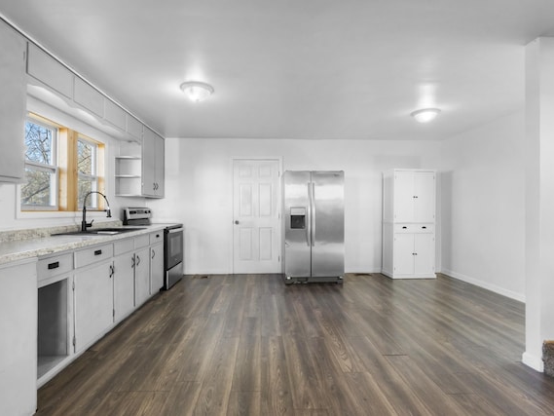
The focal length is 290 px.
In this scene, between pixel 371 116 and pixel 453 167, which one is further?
pixel 453 167

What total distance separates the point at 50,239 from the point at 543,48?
4186 mm

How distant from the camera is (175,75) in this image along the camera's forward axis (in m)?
2.78

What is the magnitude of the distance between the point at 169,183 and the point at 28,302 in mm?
3746

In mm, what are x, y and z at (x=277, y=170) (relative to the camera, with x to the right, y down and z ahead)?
(-4, -678, 5318)

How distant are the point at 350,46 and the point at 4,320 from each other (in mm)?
2858

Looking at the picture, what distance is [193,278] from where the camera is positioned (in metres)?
4.94

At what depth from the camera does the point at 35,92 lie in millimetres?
2405

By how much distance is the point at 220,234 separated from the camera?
5.22m

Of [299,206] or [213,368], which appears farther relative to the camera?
[299,206]

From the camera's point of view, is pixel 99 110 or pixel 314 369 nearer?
pixel 314 369

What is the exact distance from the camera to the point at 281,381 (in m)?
1.99

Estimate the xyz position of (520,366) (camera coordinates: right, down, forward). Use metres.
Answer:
(1.84, 1.20, 2.25)

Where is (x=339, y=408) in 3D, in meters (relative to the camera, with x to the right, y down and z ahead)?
(0.37, 1.18, 1.72)

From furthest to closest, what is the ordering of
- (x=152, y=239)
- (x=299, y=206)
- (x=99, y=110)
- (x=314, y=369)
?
(x=299, y=206)
(x=152, y=239)
(x=99, y=110)
(x=314, y=369)

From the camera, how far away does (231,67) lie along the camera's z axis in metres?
2.66

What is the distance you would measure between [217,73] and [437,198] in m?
4.58

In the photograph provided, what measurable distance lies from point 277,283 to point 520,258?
10.9ft

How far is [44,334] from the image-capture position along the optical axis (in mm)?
2095

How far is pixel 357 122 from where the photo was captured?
4400 mm

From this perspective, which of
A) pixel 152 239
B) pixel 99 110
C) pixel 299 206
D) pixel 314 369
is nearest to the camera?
pixel 314 369

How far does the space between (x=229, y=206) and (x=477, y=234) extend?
161 inches

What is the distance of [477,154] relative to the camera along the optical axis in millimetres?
4666
